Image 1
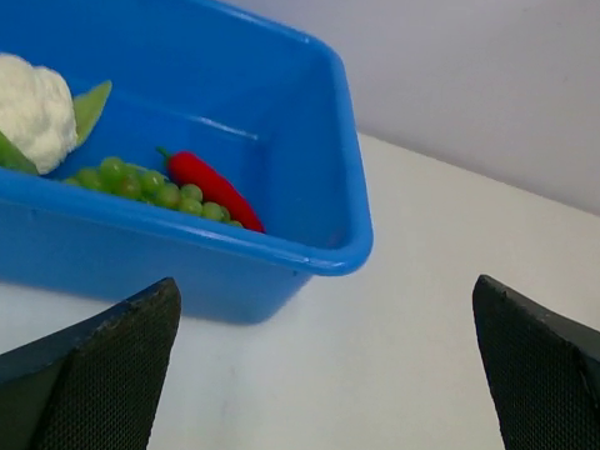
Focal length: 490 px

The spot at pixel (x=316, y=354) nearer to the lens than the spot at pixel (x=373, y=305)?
Yep
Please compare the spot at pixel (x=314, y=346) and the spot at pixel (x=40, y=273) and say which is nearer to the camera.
The spot at pixel (x=40, y=273)
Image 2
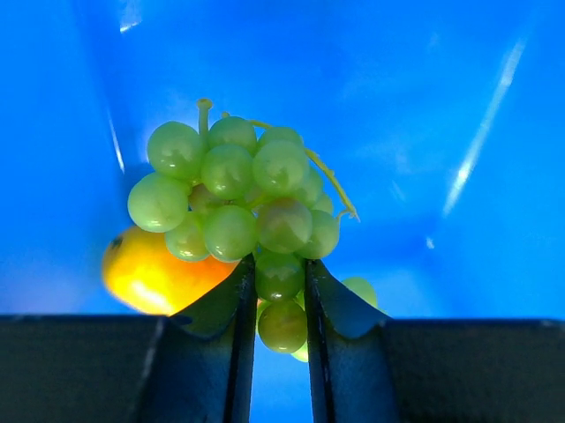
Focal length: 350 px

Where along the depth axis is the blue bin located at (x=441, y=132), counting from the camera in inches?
Approx. 9.2 in
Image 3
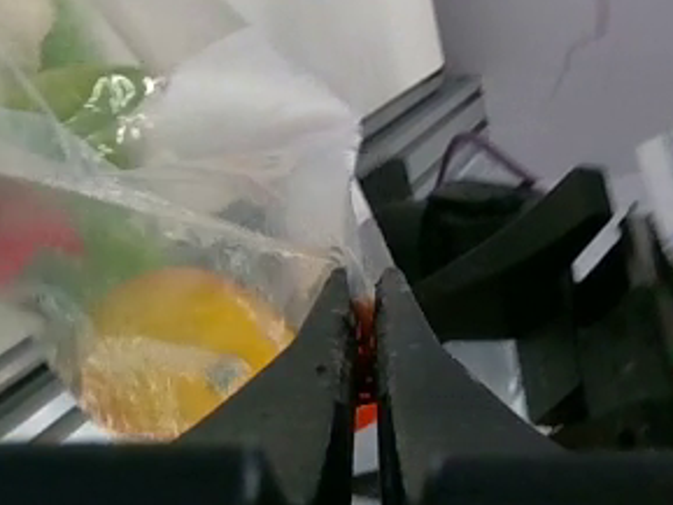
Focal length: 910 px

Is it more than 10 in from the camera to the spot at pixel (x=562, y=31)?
Yep
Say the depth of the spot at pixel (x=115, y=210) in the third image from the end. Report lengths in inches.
Approx. 10.2 in
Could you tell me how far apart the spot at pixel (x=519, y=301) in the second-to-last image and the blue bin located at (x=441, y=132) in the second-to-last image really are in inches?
Approx. 5.2 in
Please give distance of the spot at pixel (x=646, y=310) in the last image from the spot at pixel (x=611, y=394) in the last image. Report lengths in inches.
Approx. 1.2 in
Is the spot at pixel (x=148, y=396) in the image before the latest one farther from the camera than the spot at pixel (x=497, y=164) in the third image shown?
Nope
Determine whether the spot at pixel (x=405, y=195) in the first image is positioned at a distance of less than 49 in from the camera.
Yep
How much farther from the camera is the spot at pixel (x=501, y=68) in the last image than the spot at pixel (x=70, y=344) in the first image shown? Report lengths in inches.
29.0 in
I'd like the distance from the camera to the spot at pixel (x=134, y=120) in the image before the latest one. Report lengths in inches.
Approx. 7.7 in
